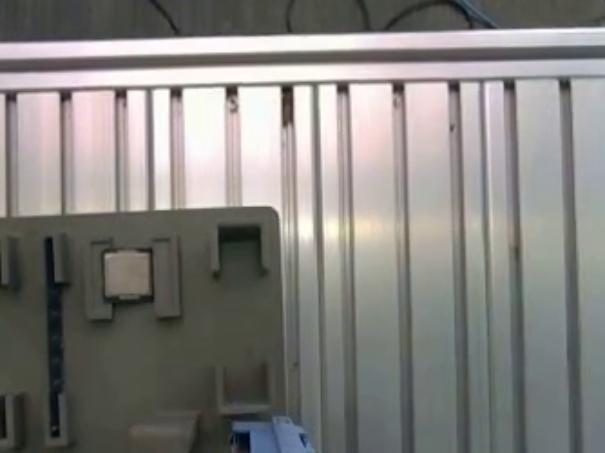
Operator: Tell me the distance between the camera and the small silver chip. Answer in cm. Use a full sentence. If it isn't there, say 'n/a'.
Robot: From the viewpoint of this photo, the small silver chip is 48.9 centimeters away.
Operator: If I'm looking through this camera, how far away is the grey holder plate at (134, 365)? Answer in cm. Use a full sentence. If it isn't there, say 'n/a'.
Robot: The grey holder plate at (134, 365) sits 48.8 centimeters from the camera.
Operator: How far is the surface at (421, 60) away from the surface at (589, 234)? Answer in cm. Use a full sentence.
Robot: A string stretched from the surface at (421, 60) to the surface at (589, 234) would measure 17.5 centimeters.
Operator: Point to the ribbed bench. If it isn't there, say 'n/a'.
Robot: (569, 325)
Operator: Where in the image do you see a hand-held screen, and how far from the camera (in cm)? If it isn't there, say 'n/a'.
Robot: n/a
